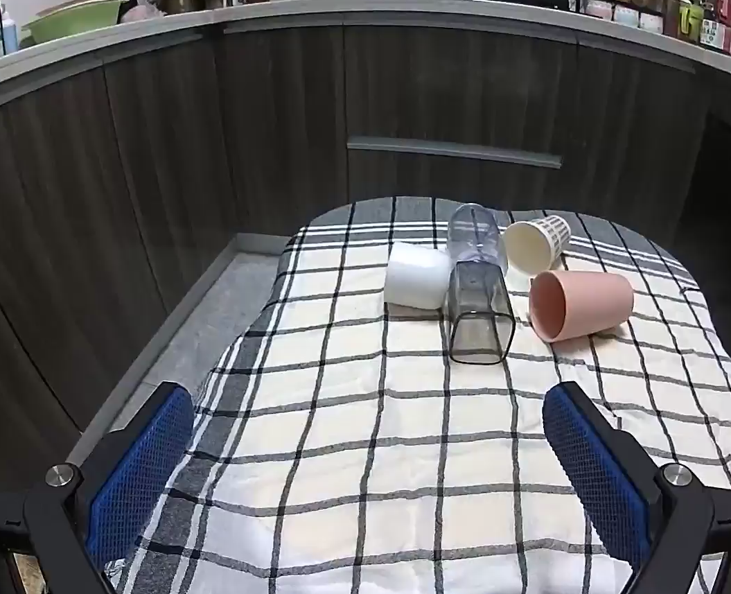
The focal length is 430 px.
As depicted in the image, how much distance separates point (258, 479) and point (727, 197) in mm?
1113

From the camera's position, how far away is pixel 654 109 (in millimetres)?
851

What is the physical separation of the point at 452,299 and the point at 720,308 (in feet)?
2.756

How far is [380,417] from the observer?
0.358 metres

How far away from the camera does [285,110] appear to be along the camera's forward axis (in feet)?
3.583

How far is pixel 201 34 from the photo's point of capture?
0.925 m

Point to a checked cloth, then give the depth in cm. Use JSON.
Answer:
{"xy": [373, 452], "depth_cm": 33.1}

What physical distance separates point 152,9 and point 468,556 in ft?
5.504

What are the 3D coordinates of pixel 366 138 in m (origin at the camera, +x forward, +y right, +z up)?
(1.101, 0.001, 0.427)

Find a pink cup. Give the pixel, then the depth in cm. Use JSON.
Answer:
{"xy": [580, 306], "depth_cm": 38.4}

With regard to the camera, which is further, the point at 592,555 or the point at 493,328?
the point at 493,328

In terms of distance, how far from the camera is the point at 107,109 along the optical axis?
0.686 metres

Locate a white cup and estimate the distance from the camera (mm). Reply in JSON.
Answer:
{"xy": [417, 275], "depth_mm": 434}

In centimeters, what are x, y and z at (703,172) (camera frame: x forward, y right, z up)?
(83.5, 90.5, 31.3)

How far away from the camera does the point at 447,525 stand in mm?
276

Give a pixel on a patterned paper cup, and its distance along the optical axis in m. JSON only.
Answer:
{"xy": [535, 243], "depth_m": 0.486}

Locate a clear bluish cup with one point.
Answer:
[475,230]

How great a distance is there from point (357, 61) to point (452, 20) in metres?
0.266

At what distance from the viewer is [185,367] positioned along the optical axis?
1.045 meters

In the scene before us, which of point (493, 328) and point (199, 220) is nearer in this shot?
point (493, 328)

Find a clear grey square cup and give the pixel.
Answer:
(477, 315)

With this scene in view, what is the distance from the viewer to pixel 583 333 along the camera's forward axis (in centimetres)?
40.3

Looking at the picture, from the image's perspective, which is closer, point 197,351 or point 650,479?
point 650,479
